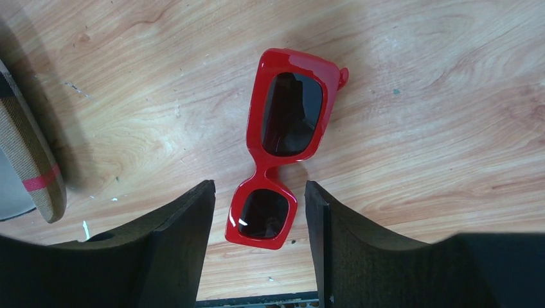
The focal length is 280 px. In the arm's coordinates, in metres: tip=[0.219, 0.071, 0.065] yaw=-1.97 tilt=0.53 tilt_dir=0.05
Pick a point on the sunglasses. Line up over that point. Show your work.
Sunglasses: pixel (283, 137)
Where the gripper would land: (269, 171)
Error right in the picture ≈ 0.008 m
Error up in the picture ≈ 0.022 m
Picture right, in the arm's axes = (cos(yaw), sin(yaw)) = (cos(-1.97), sin(-1.97)) = (-0.389, -0.921)
Picture up, in the arm's axes = (-sin(yaw), cos(yaw)) = (0.921, -0.389)
Move = error right × picture right + error up × picture up = 0.008 × (-0.389, -0.921) + 0.022 × (0.921, -0.389) = (0.017, -0.016) m
New position = tip + move = (0.219, 0.071) + (0.017, -0.016) = (0.236, 0.055) m
Length of the move = √(0.017² + (-0.016)²) = 0.023 m
Lined up already (within 0.02 m)? 0.023 ≥ 0.02, so no
